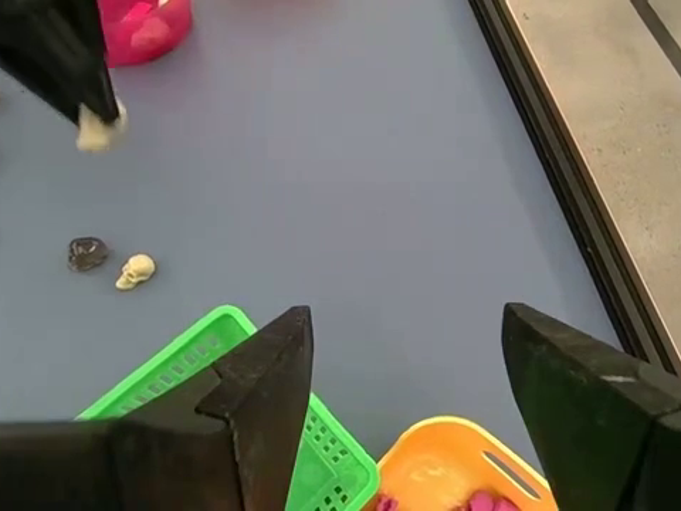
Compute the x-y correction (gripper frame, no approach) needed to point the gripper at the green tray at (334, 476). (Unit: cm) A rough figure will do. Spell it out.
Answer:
Three centimetres left / fourteen centimetres down.
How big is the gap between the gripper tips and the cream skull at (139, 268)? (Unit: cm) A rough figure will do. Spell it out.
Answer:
Twenty-two centimetres.
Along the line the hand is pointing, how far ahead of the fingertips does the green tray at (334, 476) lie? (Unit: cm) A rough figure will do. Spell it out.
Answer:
Nine centimetres.
